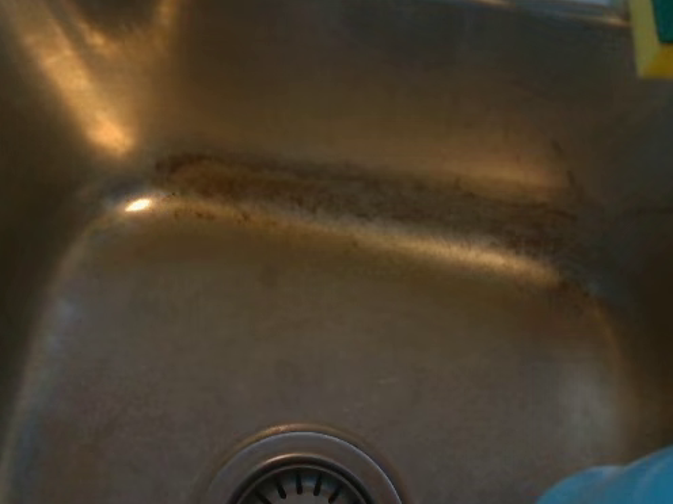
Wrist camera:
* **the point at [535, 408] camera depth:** 44.0 centimeters
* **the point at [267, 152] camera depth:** 45.0 centimeters
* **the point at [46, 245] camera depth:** 45.7 centimeters
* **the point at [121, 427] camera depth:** 44.1 centimeters
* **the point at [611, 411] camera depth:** 43.9 centimeters
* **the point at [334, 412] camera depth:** 44.2 centimeters
